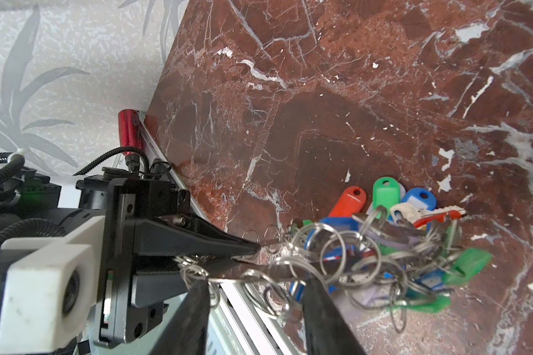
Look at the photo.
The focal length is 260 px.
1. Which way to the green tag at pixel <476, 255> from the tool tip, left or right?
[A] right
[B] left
A
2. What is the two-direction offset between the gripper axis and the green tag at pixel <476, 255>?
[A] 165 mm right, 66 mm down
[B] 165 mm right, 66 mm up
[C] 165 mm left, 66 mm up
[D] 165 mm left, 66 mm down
A
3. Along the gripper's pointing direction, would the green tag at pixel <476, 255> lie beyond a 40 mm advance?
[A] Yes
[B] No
A
